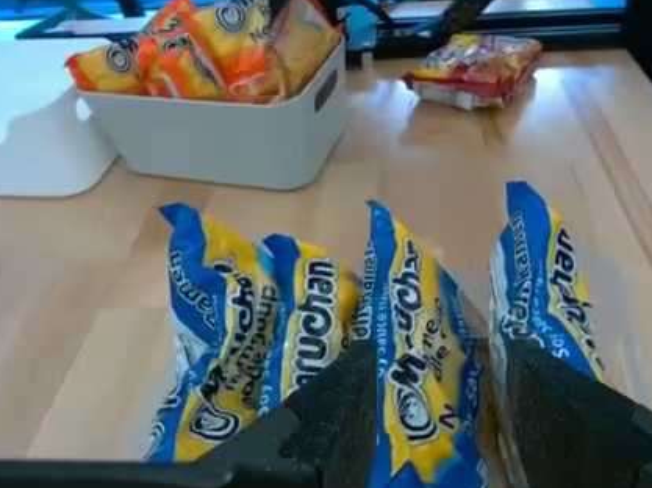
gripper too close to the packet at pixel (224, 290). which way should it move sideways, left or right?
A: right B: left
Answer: A
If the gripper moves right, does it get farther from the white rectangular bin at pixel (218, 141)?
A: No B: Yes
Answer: B
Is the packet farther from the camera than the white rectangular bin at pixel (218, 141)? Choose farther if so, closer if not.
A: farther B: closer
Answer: B
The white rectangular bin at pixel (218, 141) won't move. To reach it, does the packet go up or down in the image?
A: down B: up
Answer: B
